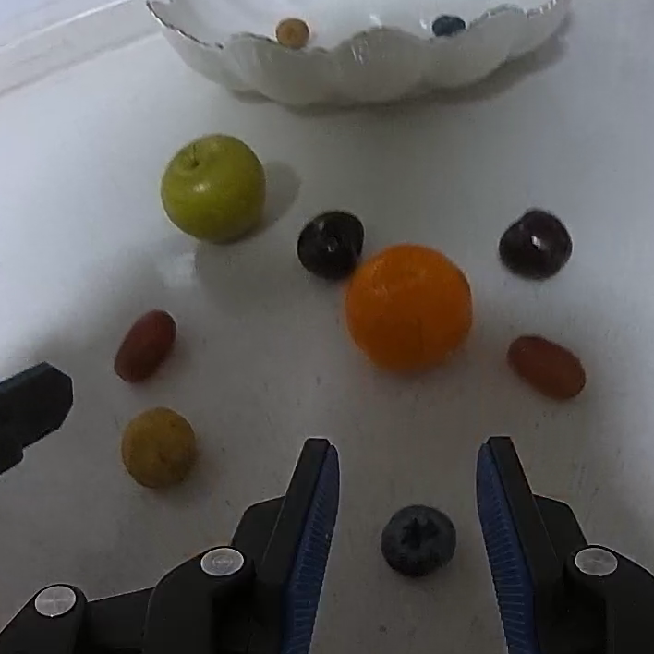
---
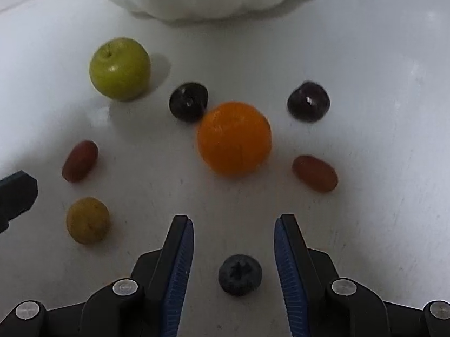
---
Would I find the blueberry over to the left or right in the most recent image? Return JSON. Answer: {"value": "right"}
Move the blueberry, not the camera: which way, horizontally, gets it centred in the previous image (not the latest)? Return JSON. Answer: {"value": "left"}
